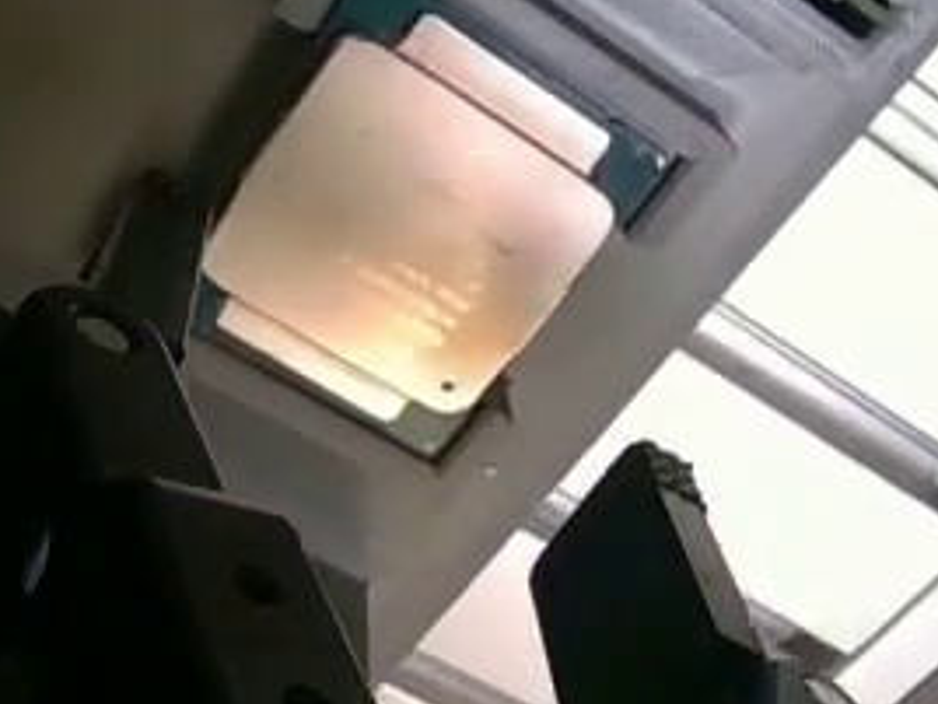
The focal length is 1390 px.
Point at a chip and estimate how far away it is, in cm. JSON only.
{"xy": [393, 380], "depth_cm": 18.5}
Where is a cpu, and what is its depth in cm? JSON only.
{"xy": [407, 218], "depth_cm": 17.2}
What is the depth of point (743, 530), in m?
0.226
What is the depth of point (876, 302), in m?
0.204
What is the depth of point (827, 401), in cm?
21.4
